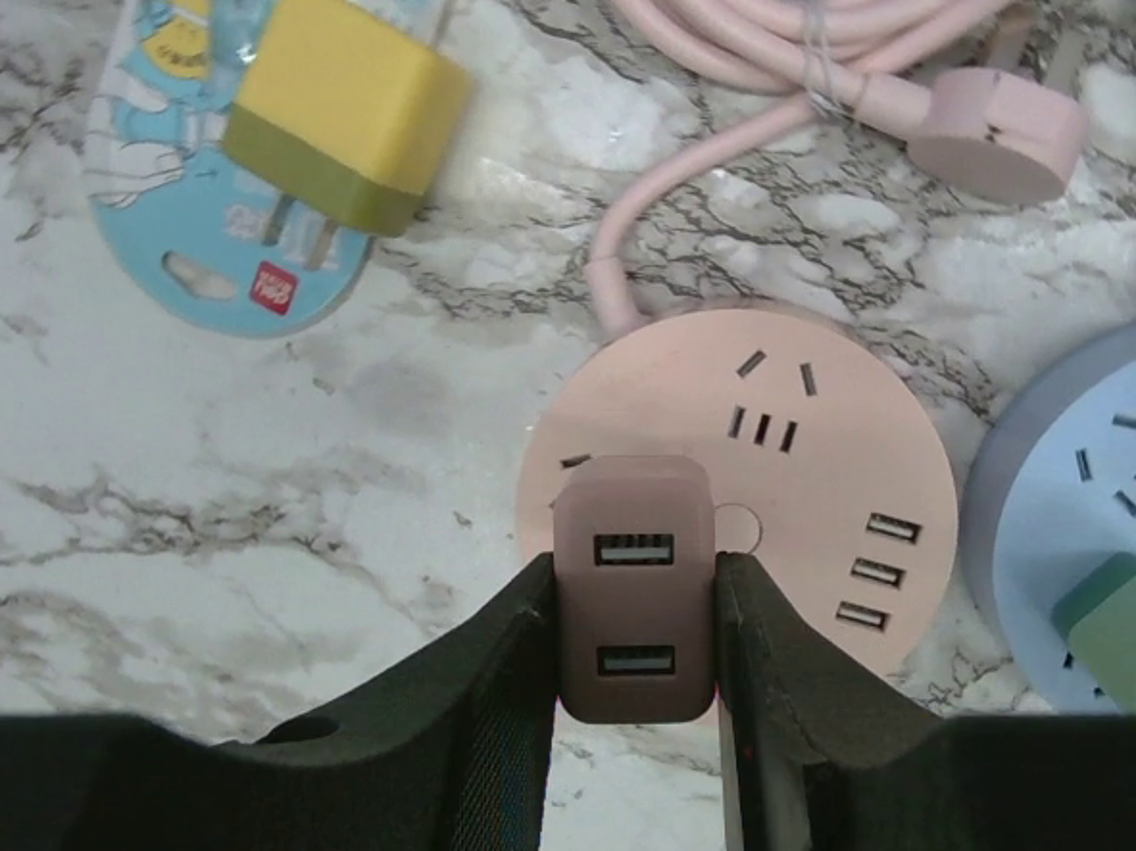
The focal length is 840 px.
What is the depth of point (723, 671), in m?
0.13
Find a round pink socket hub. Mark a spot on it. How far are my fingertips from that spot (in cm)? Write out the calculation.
Where the fingertips would meet: pixel (641, 571), depth ≈ 14.9 cm
Round pink socket hub: pixel (739, 389), depth ≈ 19.4 cm
Forward = object depth - fingertip depth = 19.4 - 14.9 = 4.5 cm
Right of the fingertips ≈ 2.0 cm
Down from the fingertips ≈ -3.7 cm
Distance = √(forward² + right² + down²) = √(4.5² + 2.0² + (-3.7)²) = 6.2 cm
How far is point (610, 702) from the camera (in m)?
0.13
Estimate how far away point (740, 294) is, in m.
0.22
